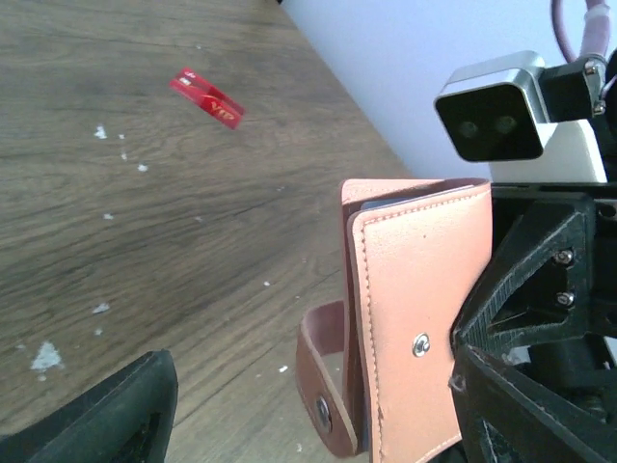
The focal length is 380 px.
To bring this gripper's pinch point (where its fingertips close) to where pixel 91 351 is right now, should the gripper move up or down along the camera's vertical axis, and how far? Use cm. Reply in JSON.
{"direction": "down", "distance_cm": 3.9}

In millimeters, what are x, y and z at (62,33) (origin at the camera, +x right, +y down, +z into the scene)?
(-240, -193, 358)

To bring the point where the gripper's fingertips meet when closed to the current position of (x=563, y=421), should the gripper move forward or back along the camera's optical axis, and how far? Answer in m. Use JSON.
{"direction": "back", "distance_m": 0.036}

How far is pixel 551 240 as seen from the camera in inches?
6.03

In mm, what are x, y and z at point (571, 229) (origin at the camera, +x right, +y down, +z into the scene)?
(108, -2, 155)

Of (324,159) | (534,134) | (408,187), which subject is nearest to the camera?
(408,187)

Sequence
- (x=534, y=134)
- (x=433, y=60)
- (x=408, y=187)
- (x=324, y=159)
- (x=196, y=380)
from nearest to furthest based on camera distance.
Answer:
(x=408, y=187) < (x=534, y=134) < (x=196, y=380) < (x=324, y=159) < (x=433, y=60)

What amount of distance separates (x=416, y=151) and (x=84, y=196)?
596mm

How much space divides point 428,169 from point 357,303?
660mm

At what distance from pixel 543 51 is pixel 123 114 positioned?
604mm

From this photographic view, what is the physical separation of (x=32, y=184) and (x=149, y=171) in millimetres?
92

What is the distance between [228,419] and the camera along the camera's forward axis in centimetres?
26.7

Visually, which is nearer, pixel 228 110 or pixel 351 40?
pixel 228 110

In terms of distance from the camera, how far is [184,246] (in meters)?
0.319

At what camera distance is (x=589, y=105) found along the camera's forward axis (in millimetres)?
151

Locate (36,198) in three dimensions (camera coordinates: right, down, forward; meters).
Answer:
(-0.196, -0.026, 0.264)

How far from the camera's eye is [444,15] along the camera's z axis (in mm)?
636

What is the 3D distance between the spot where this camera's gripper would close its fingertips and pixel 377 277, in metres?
0.037

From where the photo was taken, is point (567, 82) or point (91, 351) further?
point (91, 351)

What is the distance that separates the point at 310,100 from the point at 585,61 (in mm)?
490

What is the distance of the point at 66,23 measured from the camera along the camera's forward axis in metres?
0.367

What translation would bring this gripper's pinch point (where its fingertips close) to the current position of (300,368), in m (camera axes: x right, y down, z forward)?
(-0.005, 0.017, 0.051)

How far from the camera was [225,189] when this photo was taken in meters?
0.384

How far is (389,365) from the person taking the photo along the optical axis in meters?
0.127

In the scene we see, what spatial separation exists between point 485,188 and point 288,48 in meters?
0.605

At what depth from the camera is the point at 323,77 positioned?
68.1 centimetres

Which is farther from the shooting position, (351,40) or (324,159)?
(351,40)
